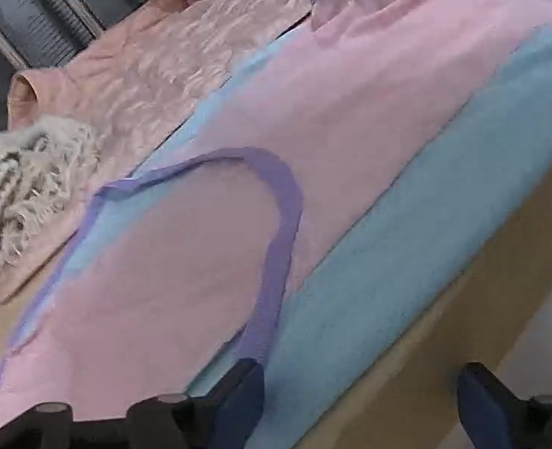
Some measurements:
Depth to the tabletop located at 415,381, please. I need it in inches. approximately 5.8 inches
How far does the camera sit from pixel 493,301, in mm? approximately 154 millimetres
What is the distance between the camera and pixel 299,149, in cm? approximately 26.0 centimetres
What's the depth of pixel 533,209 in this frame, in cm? approximately 15.9 centimetres
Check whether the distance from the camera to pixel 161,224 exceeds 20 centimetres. yes
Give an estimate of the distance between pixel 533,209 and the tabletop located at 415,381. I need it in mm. approximately 64 millimetres
